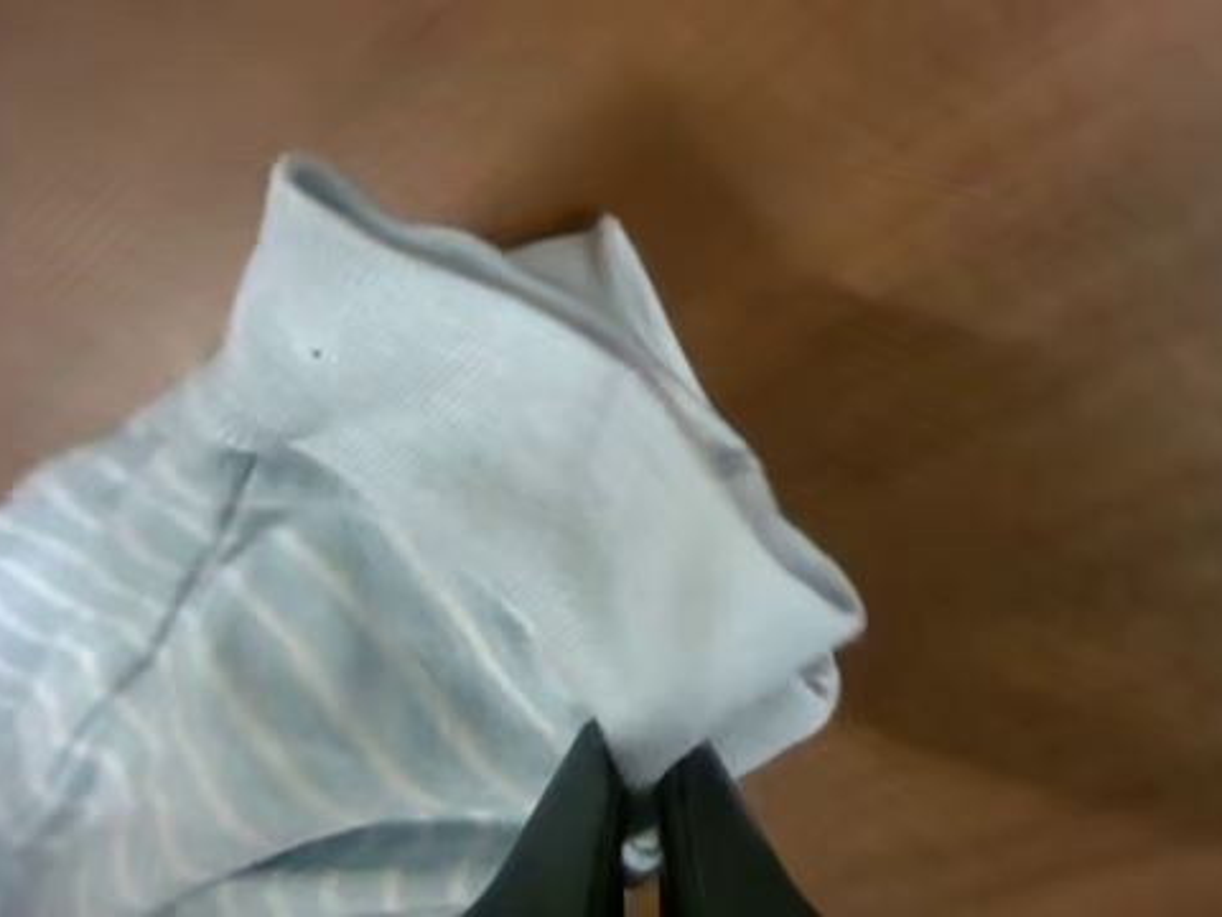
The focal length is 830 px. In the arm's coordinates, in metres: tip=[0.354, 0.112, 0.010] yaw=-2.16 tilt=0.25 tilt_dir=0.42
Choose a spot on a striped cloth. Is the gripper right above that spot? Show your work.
Striped cloth: pixel (232, 676)
Going straight down, the gripper lands at: (686, 670)
Error right in the image ≈ -0.070 m
Error up in the image ≈ -0.010 m
Image right, in the arm's axes = (cos(yaw), sin(yaw)) = (cos(-2.16), sin(-2.16)) = (-0.556, -0.831)
Image up, in the arm's axes = (-sin(yaw), cos(yaw)) = (0.831, -0.556)
Move = error right × image right + error up × image up = -0.070 × (-0.556, -0.831) + (-0.010) × (0.831, -0.556) = (0.031, 0.064) m
Goal = tip + move = (0.354, 0.112) + (0.031, 0.064) = (0.385, 0.176) m
Distance to move = √(0.031² + 0.064²) = 0.071 m
Lined up (within 0.02 m)? 0.071 ≥ 0.02, so no
